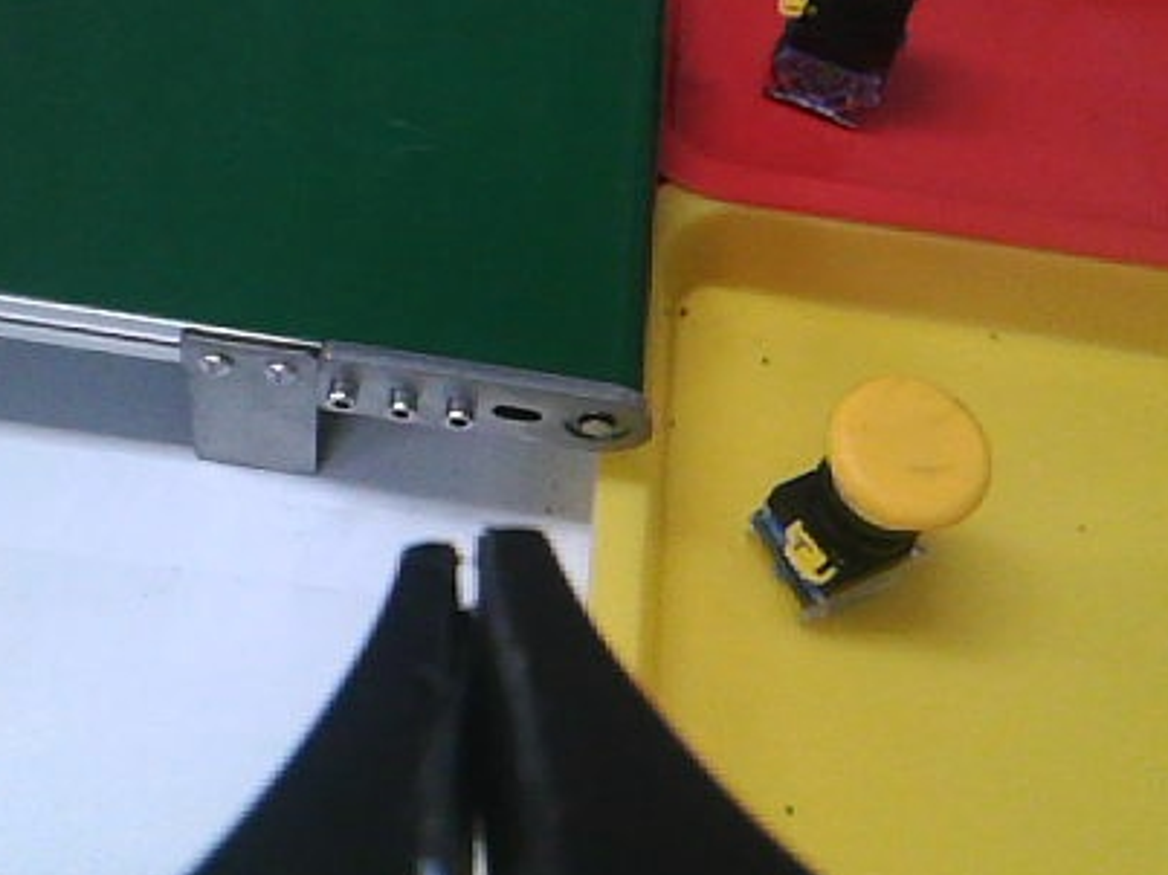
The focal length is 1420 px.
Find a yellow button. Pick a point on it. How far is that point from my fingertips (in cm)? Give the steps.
Where the fingertips would meet: pixel (499, 650), depth ~ 11.7 cm
Yellow button: pixel (908, 453), depth ~ 32.8 cm
Ahead = object depth - fingertip depth = 32.8 - 11.7 = 21.1 cm
Right of the fingertips ~ 9.9 cm
Down from the fingertips ~ 1.3 cm
Straight-line distance = sqrt(ahead**2 + right**2 + down**2) = sqrt(21.1**2 + 9.9**2 + 1.3**2) = 23.3 cm
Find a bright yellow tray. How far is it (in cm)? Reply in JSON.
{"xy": [1094, 754], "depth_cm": 36.8}
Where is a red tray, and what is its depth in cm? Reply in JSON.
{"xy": [1152, 73], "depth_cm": 49.5}
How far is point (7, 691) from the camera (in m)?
0.355
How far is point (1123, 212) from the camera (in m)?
0.461
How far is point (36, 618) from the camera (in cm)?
36.5
